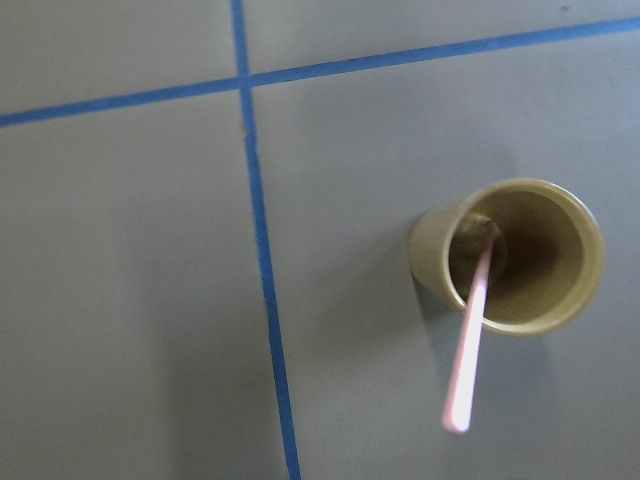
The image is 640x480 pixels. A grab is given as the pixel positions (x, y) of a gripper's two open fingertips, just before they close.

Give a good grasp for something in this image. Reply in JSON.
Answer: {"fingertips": [[425, 229], [545, 342]]}

